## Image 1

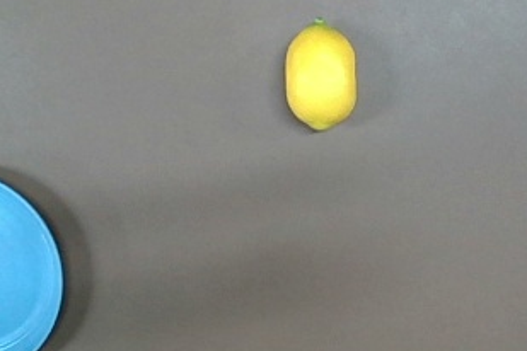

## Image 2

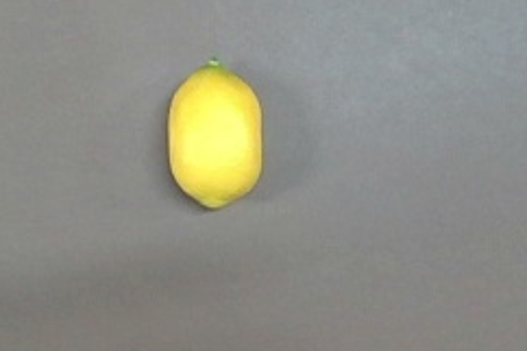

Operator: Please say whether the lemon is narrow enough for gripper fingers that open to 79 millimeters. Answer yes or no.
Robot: yes
